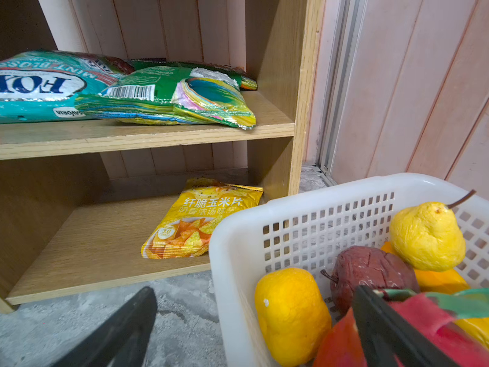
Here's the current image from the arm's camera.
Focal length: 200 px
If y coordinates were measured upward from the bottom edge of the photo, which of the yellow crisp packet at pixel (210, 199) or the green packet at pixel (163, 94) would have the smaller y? The yellow crisp packet.
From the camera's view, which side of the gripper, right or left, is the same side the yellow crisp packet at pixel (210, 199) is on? Left.
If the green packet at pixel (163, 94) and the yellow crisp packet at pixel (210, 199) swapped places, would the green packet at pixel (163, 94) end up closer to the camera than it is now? No.
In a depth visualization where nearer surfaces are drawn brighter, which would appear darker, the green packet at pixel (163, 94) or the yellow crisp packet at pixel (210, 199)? The yellow crisp packet.
